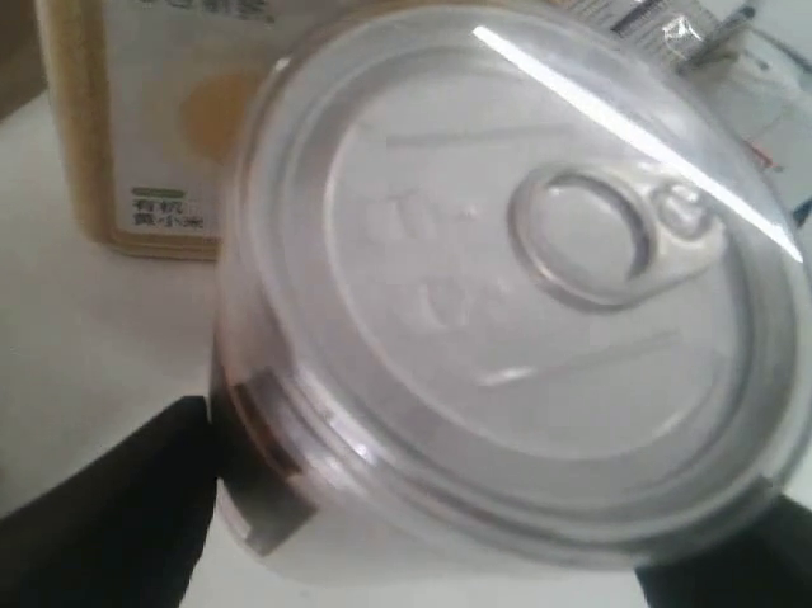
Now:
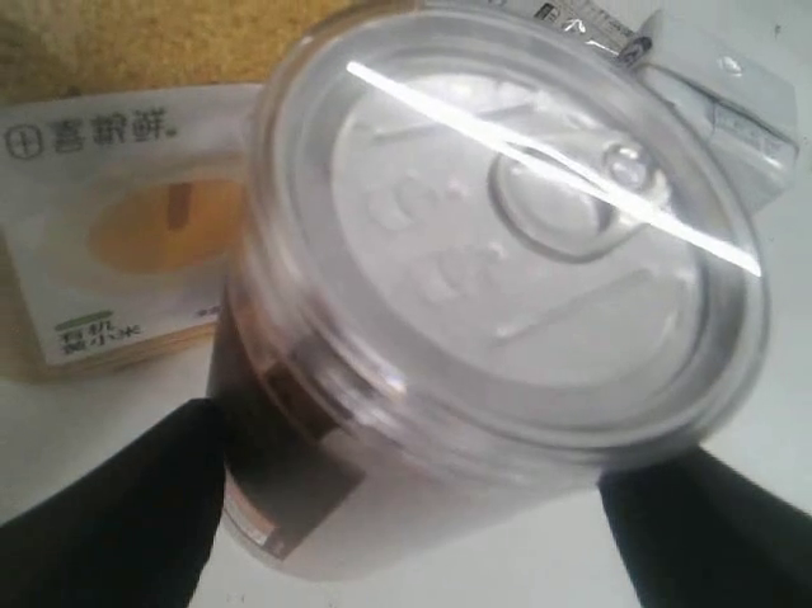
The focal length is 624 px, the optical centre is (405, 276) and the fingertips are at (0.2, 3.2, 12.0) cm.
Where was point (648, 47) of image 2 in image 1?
[750, 14]
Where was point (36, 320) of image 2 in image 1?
[116, 178]
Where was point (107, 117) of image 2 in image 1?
out of view
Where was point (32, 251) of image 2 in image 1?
[127, 105]
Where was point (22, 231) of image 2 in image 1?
[123, 79]
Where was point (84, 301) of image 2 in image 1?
[162, 172]
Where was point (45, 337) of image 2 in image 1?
[121, 198]
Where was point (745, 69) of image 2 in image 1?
out of view
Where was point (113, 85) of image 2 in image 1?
out of view
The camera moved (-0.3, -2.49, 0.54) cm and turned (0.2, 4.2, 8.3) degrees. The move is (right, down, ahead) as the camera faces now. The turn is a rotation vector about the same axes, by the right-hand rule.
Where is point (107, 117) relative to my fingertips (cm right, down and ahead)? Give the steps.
In image 1: out of view, so can't triangulate
Estimated depth ≈ 10.4 cm
Right of the camera = (x - centre x) * depth / focal length = (107 - 405) * 10.4 / 624 = -5.0 cm
Down from the camera = (y - centre y) * depth / focal length = (117 - 276) * 10.4 / 624 = -2.7 cm
Offset = (right, down, depth) - fingertips = (-5.0, -2.7, 10.4) - (0.2, 3.2, 12.0) = (-5.2, -5.9, -1.6) cm
Between the fingers? no
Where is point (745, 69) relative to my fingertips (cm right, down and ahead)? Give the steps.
In image 1: out of view, so can't triangulate
Estimated depth ≈ 16.9 cm
Right of the camera ≈ 9.1 cm
Down from the camera ≈ -5.5 cm
Offset = (right, down, depth) - fingertips = (9.1, -5.5, 16.9) - (0.2, 3.2, 12.0) = (8.9, -8.7, 4.9) cm
Between the fingers? no
